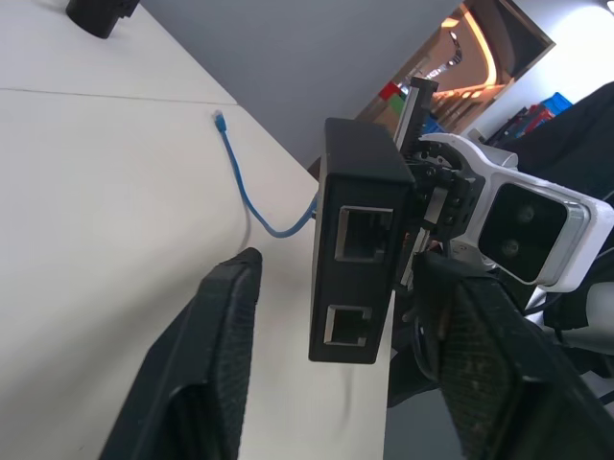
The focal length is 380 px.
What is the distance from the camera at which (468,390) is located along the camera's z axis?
0.228 ft

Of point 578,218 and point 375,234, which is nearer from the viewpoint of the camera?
point 375,234

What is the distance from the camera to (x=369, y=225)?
96mm

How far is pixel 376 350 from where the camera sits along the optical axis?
11.6 cm

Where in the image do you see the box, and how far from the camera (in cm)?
[357,258], 10.0 cm

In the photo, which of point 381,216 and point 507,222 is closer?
point 381,216

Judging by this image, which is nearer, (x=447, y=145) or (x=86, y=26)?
(x=447, y=145)

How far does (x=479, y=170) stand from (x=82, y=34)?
1.516 ft

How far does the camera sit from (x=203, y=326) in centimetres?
6.6

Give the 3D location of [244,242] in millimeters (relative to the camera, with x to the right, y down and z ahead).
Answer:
(-63, 11, 377)

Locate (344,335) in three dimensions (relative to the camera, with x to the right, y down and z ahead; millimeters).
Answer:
(11, 31, 111)

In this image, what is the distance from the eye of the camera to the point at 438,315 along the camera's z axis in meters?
0.084

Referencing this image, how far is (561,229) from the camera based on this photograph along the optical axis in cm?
14.8

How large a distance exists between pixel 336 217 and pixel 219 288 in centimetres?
3.5

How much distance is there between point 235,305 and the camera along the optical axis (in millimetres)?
73

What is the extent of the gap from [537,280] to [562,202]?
0.033 metres

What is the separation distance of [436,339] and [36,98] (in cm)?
34.5

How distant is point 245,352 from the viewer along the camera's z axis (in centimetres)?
7.9
